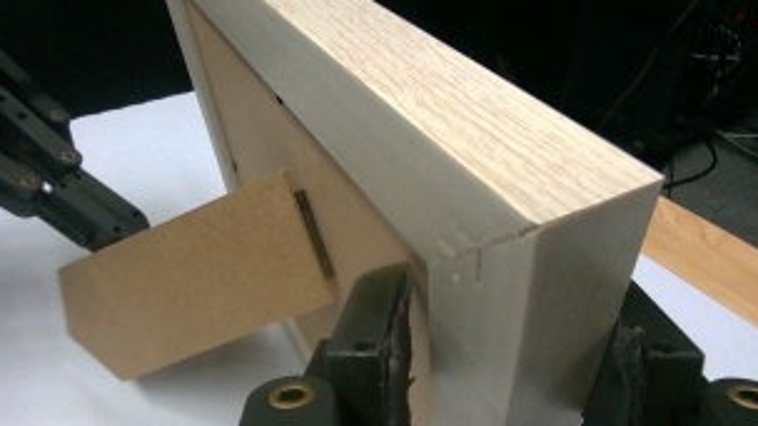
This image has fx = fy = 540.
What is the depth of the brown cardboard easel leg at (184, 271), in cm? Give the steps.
Physical size ≈ 5.2 cm
Endpoints: (166, 223), (214, 346)
Size in the image = √((214 - 166)² + (346 - 223)²) = 132 px
Distance from the camera = focal length · physical size / size in the image = 540 · 5.2 / 132 = 21.3 cm
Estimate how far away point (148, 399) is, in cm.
27.3
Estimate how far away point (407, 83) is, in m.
0.089
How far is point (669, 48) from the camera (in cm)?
137.6
